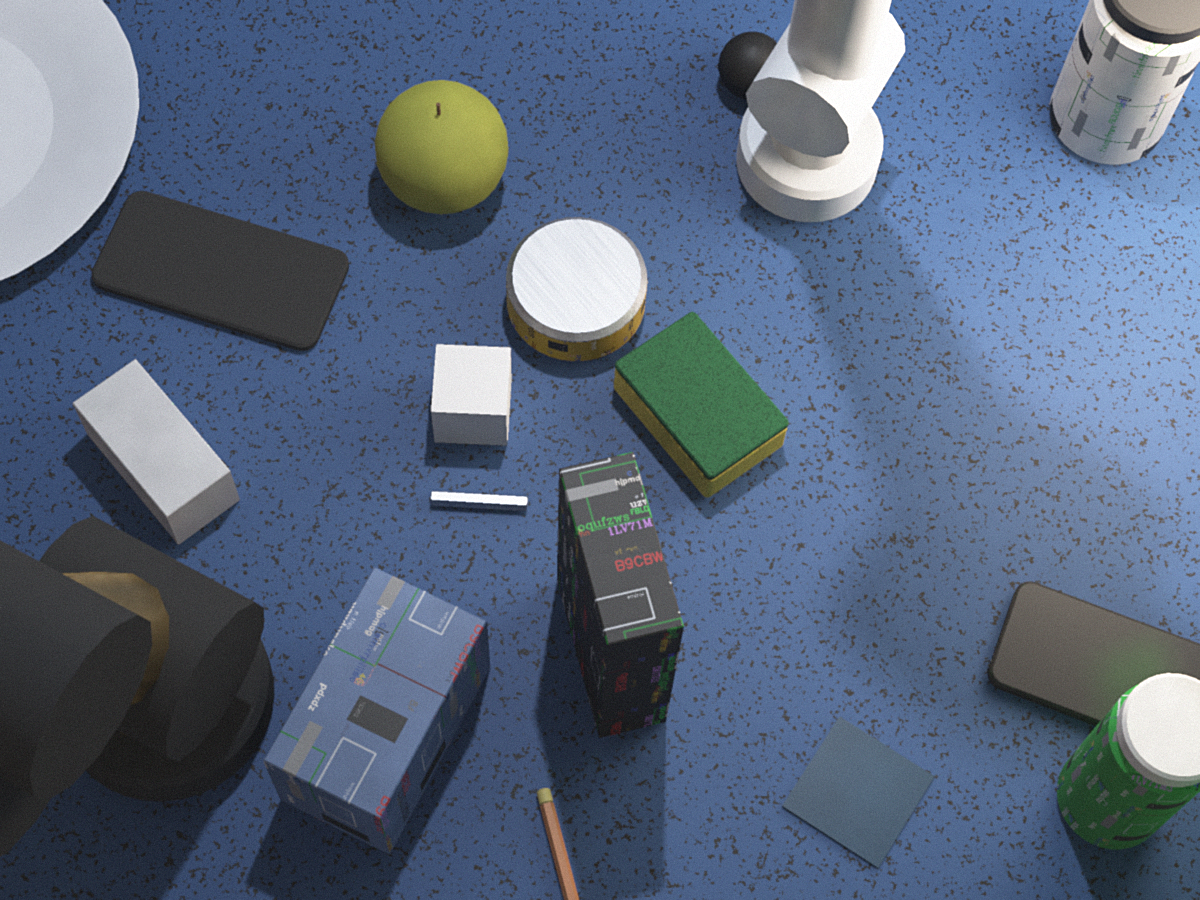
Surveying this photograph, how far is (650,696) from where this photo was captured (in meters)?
1.137

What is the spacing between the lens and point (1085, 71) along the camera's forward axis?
128.2cm

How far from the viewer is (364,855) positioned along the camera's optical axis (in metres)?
1.157

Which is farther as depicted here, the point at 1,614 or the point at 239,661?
the point at 239,661

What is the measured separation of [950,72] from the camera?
4.508 ft

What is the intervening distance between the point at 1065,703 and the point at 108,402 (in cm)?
57.2

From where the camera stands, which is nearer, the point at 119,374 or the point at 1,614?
the point at 1,614

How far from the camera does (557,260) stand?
4.168ft

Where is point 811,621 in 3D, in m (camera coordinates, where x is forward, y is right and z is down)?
(1.219, 0.122, 0.099)

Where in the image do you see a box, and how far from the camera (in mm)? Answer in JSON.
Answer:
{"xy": [617, 594], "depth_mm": 1047}

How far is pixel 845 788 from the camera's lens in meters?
1.177

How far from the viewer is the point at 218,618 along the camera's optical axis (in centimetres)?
105.6

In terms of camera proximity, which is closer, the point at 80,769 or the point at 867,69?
the point at 80,769

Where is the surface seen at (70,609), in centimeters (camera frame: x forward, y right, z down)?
(91.1, -22.8, 6.9)

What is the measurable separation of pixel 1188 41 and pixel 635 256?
0.346 metres

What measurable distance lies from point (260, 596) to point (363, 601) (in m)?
0.110

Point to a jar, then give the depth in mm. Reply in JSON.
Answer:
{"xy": [1135, 764], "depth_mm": 1050}

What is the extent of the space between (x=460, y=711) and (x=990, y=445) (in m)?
0.358

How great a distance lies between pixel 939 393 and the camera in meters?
1.280
